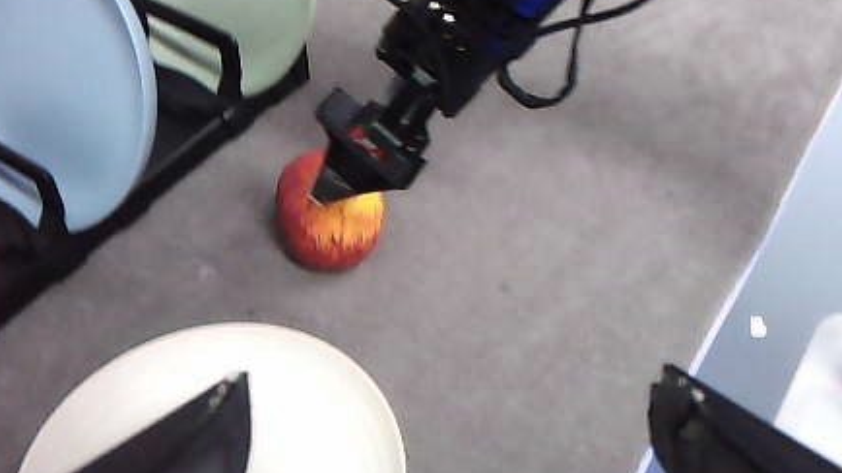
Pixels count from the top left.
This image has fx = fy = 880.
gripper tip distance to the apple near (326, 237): 42.8 centimeters
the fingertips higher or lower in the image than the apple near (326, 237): lower
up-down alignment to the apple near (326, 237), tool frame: down: 13.2 centimeters
